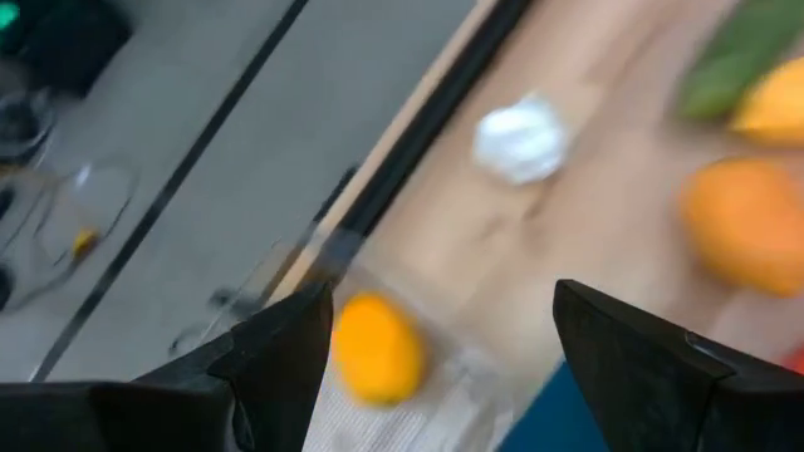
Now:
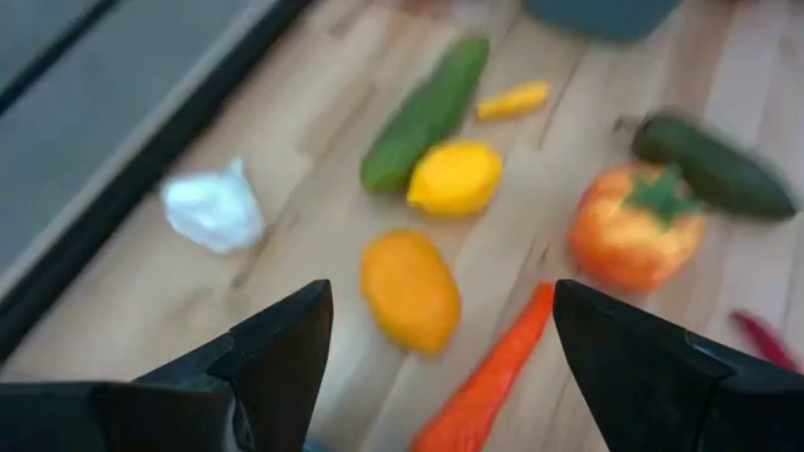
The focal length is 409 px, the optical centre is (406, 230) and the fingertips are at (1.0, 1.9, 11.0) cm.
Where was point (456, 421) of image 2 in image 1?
out of view
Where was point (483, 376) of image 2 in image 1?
out of view
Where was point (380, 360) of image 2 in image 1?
[698, 296]
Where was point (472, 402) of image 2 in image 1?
out of view
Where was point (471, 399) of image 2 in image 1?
out of view
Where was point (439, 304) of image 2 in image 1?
[787, 243]
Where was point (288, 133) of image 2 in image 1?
[573, 64]
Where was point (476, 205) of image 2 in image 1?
out of view
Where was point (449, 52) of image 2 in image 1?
out of view
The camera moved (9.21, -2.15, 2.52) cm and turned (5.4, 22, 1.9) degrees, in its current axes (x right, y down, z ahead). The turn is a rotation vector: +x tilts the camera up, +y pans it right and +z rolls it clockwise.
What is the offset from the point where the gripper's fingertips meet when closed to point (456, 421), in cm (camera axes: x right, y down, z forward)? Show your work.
In image 1: out of view, so can't triangulate
Depth by eye ≈ 23.8 cm
Right of the camera = (x − centre x) × depth / focal length = (456 − 406) × 23.8 / 409 = 2.9 cm
Down from the camera = (y − centre y) × depth / focal length = (421 − 230) × 23.8 / 409 = 11.1 cm
From the fingertips = (right, down, depth) − fingertips = (2.9, 11.1, 23.8) − (1.0, 1.9, 11.0) = (1.9, 9.2, 12.8) cm
Would closing now pinch that exact spot? no
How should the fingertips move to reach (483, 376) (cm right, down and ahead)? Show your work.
In image 1: out of view, so can't triangulate
Depth by eye ≈ 24.8 cm
Right of the camera = (x − centre x) × depth / focal length = (483 − 406) × 24.8 / 409 = 4.7 cm
Down from the camera = (y − centre y) × depth / focal length = (376 − 230) × 24.8 / 409 = 8.9 cm
From the fingertips = (right, down, depth) − fingertips = (4.7, 8.9, 24.8) − (1.0, 1.9, 11.0) = (3.7, 7.0, 13.8) cm
Would closing now pinch that exact spot? no
